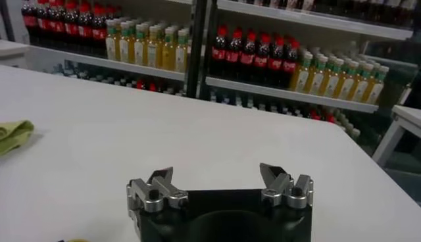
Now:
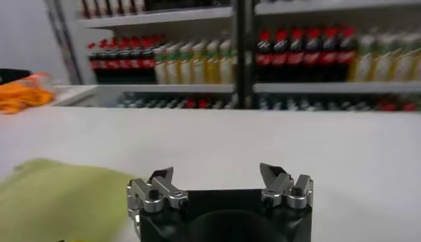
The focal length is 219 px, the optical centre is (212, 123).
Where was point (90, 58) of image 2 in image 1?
[24, 12]
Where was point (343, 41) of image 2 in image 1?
[290, 51]
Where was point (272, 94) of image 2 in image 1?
[222, 89]
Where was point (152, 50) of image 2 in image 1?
[105, 21]
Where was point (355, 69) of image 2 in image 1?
[297, 79]
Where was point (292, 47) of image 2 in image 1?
[247, 47]
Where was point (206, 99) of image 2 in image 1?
[156, 84]
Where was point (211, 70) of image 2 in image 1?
[166, 55]
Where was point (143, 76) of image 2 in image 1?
[89, 47]
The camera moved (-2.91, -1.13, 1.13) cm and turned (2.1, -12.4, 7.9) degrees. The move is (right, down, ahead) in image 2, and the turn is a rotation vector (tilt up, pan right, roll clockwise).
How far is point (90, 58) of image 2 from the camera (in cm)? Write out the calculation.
In image 1: (24, 12)
Lens distortion: small
Without the rotation = (24, 12) rotated by (-2.1, 12.4, -7.9) degrees = (86, 56)
Disparity in x = 86 - 90 = -4 px, too small to triangulate
Depth by eye ≈ 127.3 cm
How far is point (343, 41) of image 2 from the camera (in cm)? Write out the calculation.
In image 1: (290, 51)
Lens distortion: small
Without the rotation = (290, 51) rotated by (-2.1, 12.4, -7.9) degrees = (336, 39)
Disparity in x = 336 - 343 = -7 px, too small to triangulate
Depth by eye ≈ 95.2 cm
